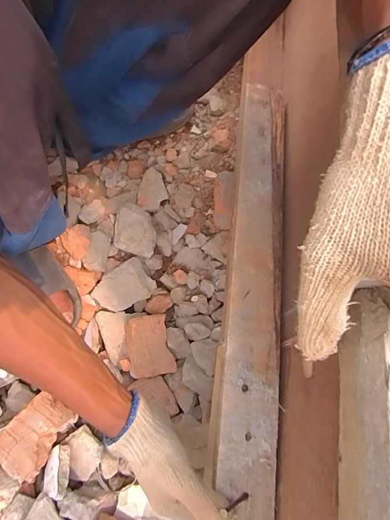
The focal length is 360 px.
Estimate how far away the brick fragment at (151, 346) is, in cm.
52.2
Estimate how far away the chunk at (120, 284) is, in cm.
54.9
